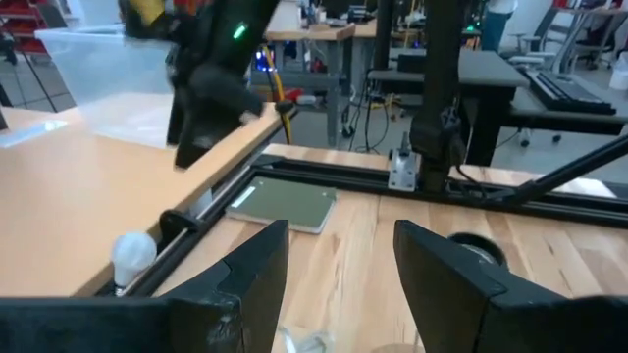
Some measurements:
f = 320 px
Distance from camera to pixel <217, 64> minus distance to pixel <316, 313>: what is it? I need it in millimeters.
-110 mm.
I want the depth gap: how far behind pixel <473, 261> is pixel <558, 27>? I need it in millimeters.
3746 mm.
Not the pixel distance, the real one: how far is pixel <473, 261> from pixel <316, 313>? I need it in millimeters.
352 mm.
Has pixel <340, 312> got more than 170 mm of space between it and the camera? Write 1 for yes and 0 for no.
1
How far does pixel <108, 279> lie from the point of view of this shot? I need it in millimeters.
438 mm.
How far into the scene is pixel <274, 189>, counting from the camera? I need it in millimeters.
622 mm.
